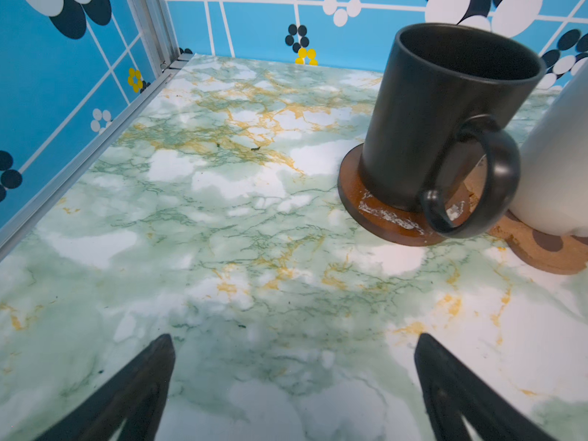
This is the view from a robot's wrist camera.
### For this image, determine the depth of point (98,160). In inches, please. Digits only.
9.1

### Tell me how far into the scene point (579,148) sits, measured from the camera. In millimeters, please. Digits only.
149

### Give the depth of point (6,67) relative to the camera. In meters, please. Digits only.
0.214

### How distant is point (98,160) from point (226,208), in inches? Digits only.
5.5

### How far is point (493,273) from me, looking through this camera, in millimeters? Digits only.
185

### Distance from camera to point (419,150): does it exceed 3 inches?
Yes.

